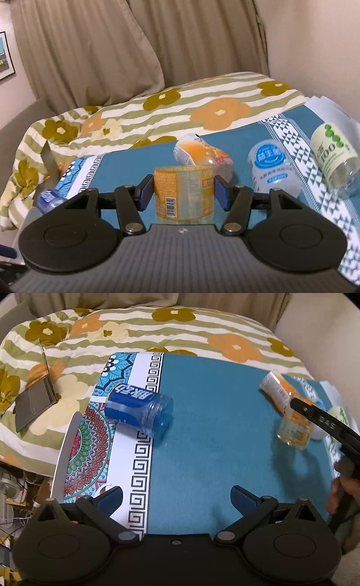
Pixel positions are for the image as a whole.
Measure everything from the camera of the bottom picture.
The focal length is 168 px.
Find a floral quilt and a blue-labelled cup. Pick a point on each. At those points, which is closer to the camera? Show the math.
Floral quilt: pixel (157, 327), depth ≈ 73.4 cm
Blue-labelled cup: pixel (138, 409), depth ≈ 20.9 cm
Depths: 20.9 < 73.4
Answer: blue-labelled cup
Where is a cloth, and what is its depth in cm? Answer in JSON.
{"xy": [213, 428], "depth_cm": 27.5}
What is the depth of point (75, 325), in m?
0.754
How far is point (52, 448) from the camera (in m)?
0.475
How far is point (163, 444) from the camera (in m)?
0.256
